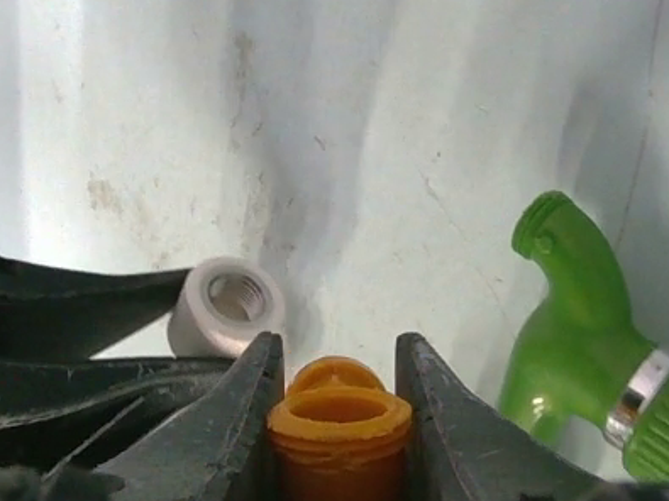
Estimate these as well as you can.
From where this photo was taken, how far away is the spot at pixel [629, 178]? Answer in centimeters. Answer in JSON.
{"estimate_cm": 19.6}
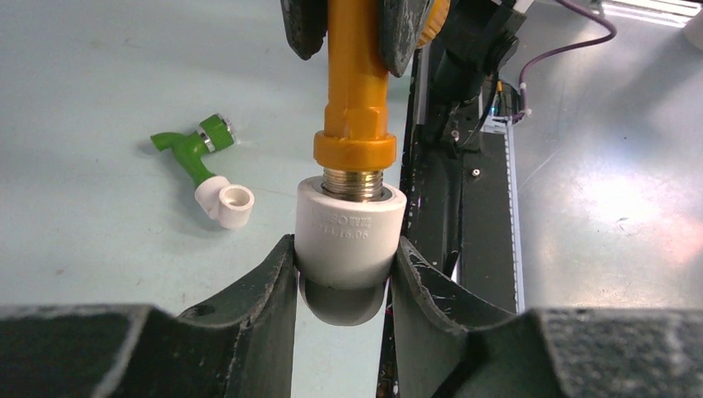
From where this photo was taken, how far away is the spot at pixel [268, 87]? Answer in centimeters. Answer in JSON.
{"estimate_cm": 47.4}
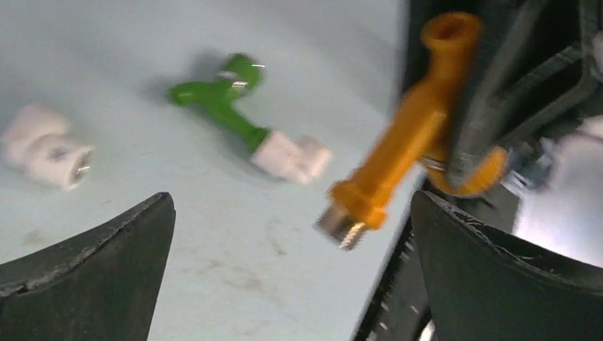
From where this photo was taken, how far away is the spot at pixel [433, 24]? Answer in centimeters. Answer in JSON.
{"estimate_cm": 16.9}
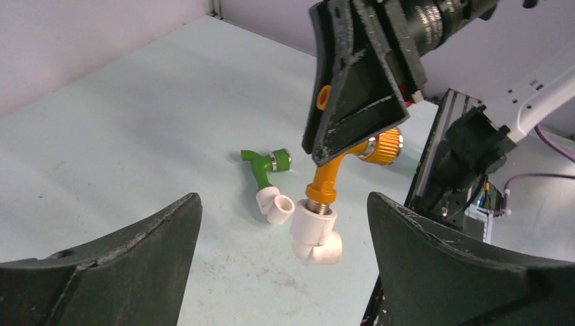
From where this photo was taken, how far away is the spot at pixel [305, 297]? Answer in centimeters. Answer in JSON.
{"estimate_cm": 38.8}
